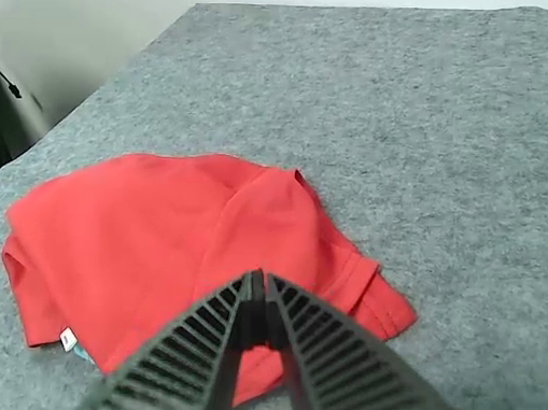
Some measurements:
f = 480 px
The point at (265,131) sits 39.5cm from the camera.
The camera sees the point at (380,130) at a depth of 36.2cm.
Of the point at (338,84) and the point at (106,226), the one nearer the lens is the point at (106,226).
The point at (413,19) lies at roughly 46.0cm from the camera.
When the point at (478,183) and the point at (311,113) are compared by distance to the camera, the closer is the point at (478,183).
